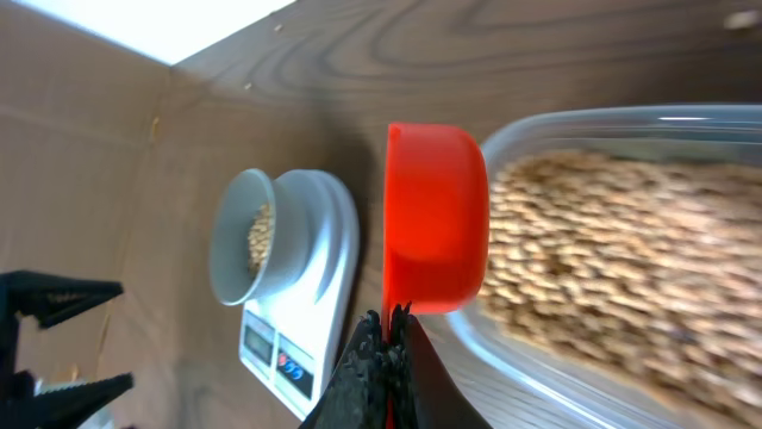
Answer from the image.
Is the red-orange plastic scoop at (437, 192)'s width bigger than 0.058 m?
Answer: No.
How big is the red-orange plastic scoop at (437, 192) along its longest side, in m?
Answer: 0.055 m.
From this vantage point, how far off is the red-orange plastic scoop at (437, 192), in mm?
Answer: 105 mm.
